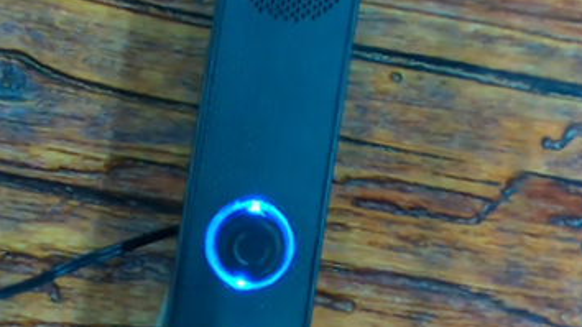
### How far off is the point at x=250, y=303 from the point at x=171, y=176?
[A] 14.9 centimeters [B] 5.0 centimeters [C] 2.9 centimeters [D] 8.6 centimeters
D

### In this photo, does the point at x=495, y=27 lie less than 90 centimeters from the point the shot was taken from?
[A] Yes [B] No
A

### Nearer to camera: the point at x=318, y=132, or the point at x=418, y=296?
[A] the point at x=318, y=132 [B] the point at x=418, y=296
A

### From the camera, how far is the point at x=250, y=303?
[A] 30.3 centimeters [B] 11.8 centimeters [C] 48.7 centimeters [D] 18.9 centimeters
A

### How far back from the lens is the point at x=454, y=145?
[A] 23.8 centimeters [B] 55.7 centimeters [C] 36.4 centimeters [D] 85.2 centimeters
C

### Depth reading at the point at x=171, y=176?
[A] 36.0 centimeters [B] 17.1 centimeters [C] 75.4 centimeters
A

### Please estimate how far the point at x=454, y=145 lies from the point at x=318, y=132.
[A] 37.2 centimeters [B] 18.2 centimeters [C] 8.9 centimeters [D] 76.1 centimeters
C

